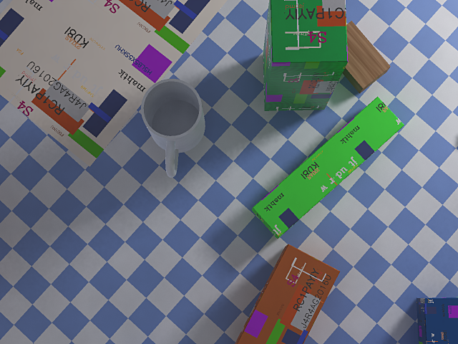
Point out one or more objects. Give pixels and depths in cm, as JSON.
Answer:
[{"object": "block", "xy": [362, 60], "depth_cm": 98.1}, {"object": "box", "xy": [303, 53], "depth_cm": 78.8}]

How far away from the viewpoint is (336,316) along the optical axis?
965 millimetres

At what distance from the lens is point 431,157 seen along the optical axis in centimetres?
99.1

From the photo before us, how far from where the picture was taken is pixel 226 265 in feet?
3.197

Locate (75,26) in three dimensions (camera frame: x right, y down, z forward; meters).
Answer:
(-0.190, -0.181, 1.017)

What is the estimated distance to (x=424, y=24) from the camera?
1014 millimetres

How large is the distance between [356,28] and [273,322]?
1.194 ft

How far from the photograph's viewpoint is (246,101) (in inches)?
39.45

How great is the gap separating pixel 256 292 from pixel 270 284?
0.069 metres

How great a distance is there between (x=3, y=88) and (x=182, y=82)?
24.6 cm

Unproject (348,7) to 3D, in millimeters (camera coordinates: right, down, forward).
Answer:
(148, -204, 1018)

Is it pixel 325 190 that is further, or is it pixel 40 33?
pixel 40 33

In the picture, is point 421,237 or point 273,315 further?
point 421,237

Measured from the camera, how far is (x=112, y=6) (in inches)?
40.16

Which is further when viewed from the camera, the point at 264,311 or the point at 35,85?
the point at 35,85

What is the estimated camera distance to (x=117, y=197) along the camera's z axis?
0.987 meters

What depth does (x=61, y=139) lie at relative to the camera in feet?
3.271

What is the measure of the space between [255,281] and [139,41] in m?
0.326
